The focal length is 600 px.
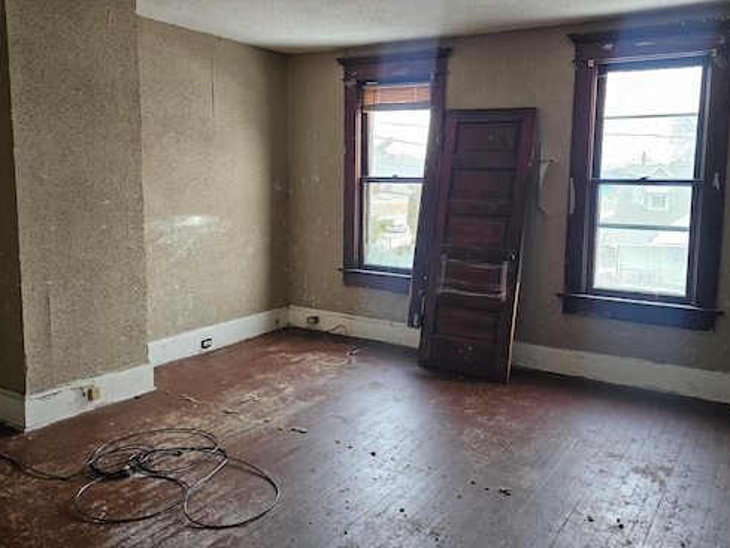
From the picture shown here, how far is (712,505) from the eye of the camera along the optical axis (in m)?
2.67

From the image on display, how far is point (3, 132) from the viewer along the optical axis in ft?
11.0

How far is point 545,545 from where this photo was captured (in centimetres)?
241

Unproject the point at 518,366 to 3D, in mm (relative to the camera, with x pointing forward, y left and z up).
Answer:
(4620, -1188, -712)

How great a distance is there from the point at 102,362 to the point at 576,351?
10.6 feet

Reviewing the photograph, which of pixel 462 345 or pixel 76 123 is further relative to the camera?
pixel 462 345

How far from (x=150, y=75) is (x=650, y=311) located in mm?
3896

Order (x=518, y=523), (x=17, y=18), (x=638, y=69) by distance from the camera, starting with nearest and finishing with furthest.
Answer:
(x=518, y=523) → (x=17, y=18) → (x=638, y=69)

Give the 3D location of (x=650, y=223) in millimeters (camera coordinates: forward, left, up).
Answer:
(4028, -1956, 348)

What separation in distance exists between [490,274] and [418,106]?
157 centimetres

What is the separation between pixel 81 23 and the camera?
3541 mm

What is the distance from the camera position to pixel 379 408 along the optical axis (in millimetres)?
3831

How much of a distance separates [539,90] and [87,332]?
3.48 metres

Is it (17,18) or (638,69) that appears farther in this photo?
(638,69)

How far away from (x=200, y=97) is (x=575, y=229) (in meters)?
3.05

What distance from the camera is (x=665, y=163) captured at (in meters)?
3.93

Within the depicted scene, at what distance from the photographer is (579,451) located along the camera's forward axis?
320cm

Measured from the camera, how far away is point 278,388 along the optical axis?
13.7 ft

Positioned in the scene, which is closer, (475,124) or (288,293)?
(475,124)

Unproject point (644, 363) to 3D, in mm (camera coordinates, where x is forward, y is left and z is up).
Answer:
(4104, -1932, -619)

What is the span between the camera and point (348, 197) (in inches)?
211

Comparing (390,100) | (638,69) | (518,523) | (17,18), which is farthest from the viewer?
(390,100)

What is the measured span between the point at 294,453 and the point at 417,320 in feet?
6.39
